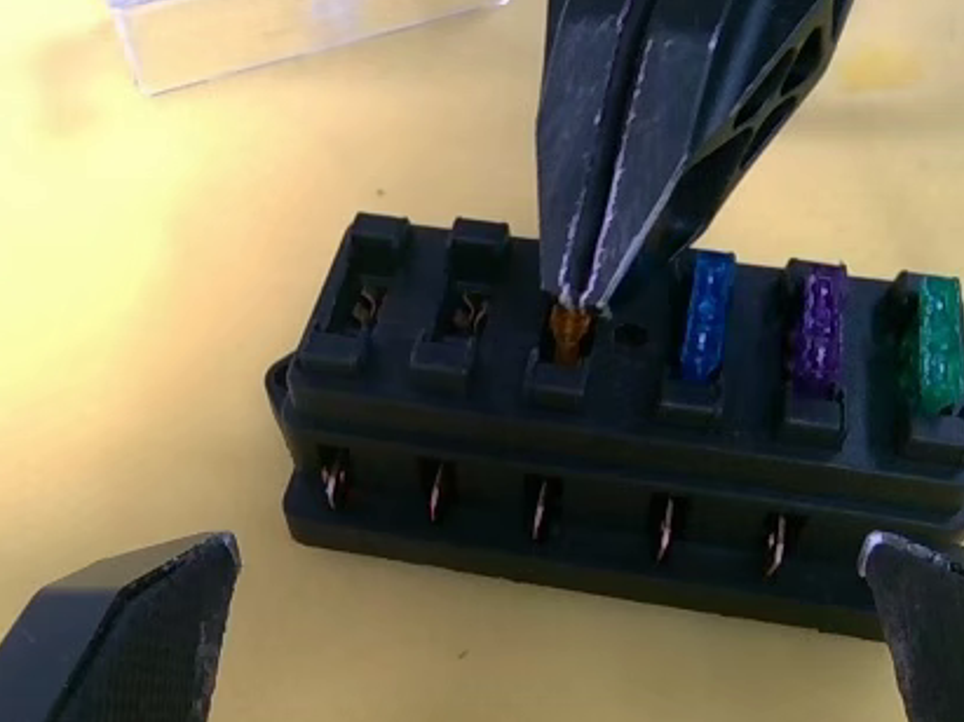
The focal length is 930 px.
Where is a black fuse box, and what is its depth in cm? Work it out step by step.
Position in the image: (449, 446)
Edges: (615, 593), (655, 277)
Span in pixels = √((655 - 615)² + (593 - 277)²) = 319 px
Actual span ≈ 4.5 cm
Depth = focal length × actual span / span in pixels = 930 × 4.5 / 319 = 13.1 cm
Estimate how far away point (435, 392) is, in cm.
12.2
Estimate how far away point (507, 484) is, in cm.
13.1
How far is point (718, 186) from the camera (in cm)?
13.0
